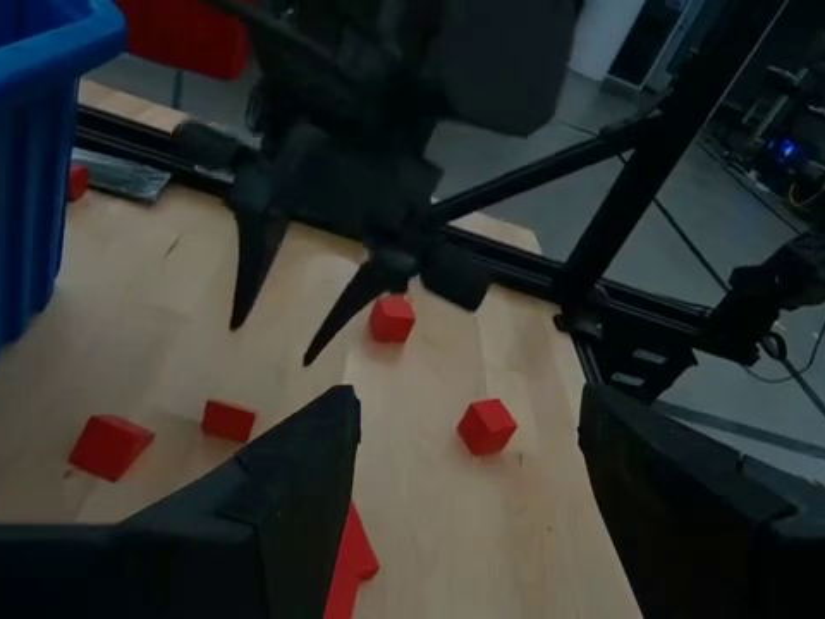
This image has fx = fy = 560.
[INFO] the red block at 114,439 width: 33 millimetres
[INFO] depth reading for the red block at 114,439: 320 millimetres
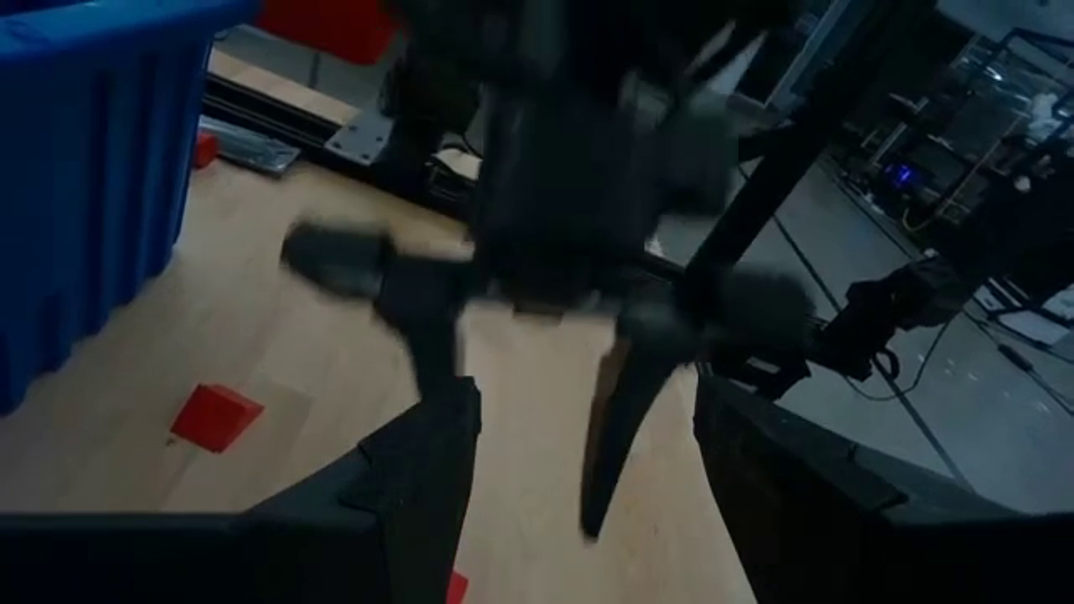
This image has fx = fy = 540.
[INFO] depth reading for the red block at 218,413: 305 millimetres
